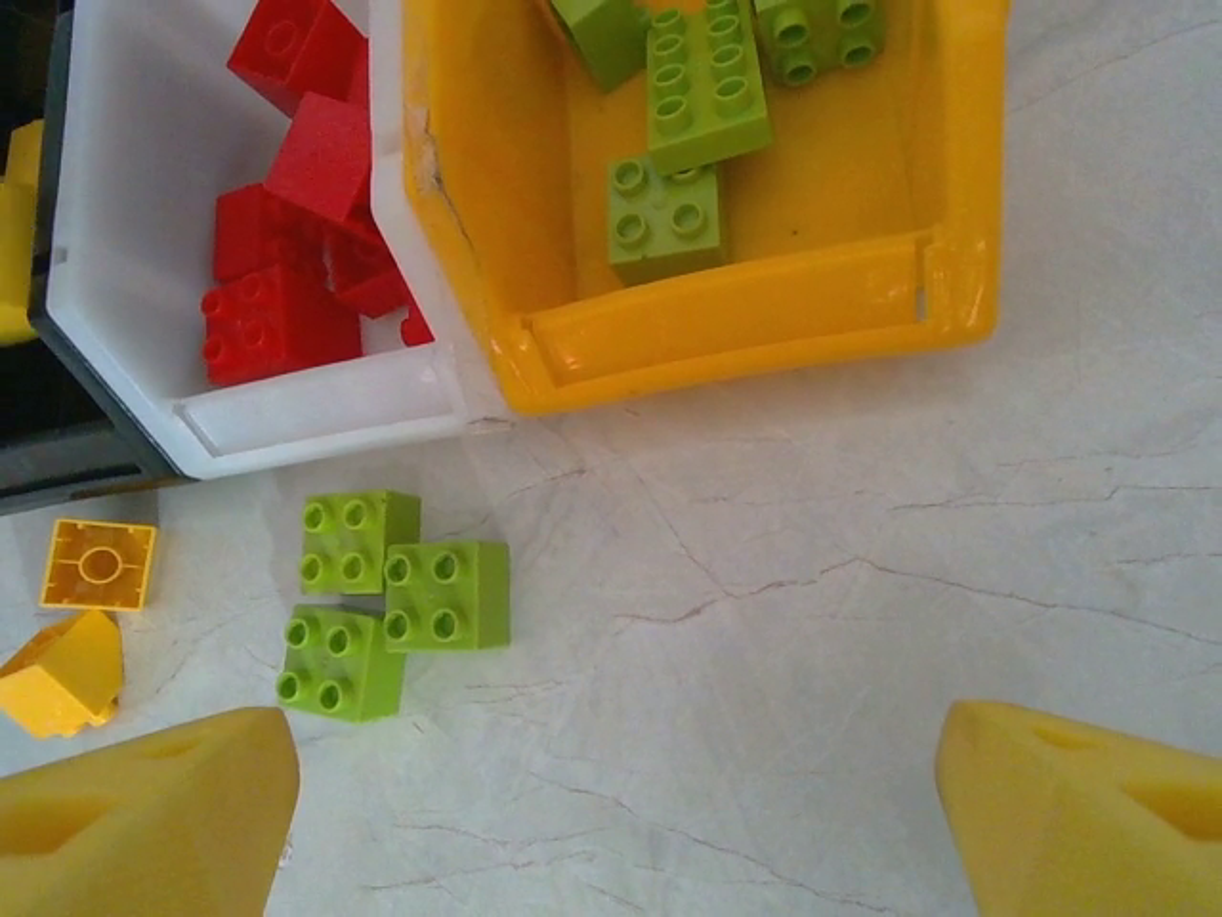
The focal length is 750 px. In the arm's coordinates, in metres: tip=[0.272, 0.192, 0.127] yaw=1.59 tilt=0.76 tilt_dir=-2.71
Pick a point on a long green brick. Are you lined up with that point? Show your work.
Long green brick: pixel (707, 85)
Going straight down, the gripper lands at: (767, 684)
Offset right in the image ≈ -0.001 m
Offset up in the image ≈ 0.155 m
Image right, in the arm's axes = (cos(yaw), sin(yaw)) = (cos(1.59), sin(1.59)) = (-0.019, 1.000)
Image up, in the arm's axes = (-sin(yaw), cos(yaw)) = (-1.000, -0.019)
Move = offset right · image right + offset up · image up = -0.001 · (-0.019, 1.000) + 0.155 · (-1.000, -0.019) = (-0.155, -0.004) m
Target = tip + move = (0.272, 0.192) + (-0.155, -0.004) = (0.117, 0.188) m
Distance to move = √((-0.155)² + (-0.004)²) = 0.155 m
Lined up (within 0.02 m)? 0.155 ≥ 0.02, so no
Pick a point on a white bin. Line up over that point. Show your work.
White bin: pixel (167, 132)
Going straight down, the gripper lands at: (767, 684)
Offset right in the image ≈ -0.176 m
Offset up in the image ≈ 0.173 m
Image right, in the arm's axes = (cos(yaw), sin(yaw)) = (cos(1.59), sin(1.59)) = (-0.019, 1.000)
Image up, in the arm's axes = (-sin(yaw), cos(yaw)) = (-1.000, -0.019)
Move = offset right · image right + offset up · image up = -0.176 · (-0.019, 1.000) + 0.173 · (-1.000, -0.019) = (-0.170, -0.179) m
Target = tip + move = (0.272, 0.192) + (-0.170, -0.179) = (0.102, 0.013) m
Distance to move = √((-0.170)² + (-0.179)²) = 0.247 m
Lined up to begin with (within 0.02 m)? 0.247 ≥ 0.02, so no
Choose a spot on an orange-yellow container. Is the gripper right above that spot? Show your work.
Orange-yellow container: pixel (867, 214)
Going straight down, the gripper lands at: (767, 684)
Offset right in the image ≈ 0.035 m
Offset up in the image ≈ 0.124 m
Image right, in the arm's axes = (cos(yaw), sin(yaw)) = (cos(1.59), sin(1.59)) = (-0.019, 1.000)
Image up, in the arm's axes = (-sin(yaw), cos(yaw)) = (-1.000, -0.019)
Move = offset right · image right + offset up · image up = 0.035 · (-0.019, 1.000) + 0.124 · (-1.000, -0.019) = (-0.125, 0.033) m
Target = tip + move = (0.272, 0.192) + (-0.125, 0.033) = (0.147, 0.225) m
Distance to move = √((-0.125)² + 0.033²) = 0.129 m
Lined up (within 0.02 m)? 0.129 ≥ 0.02, so no
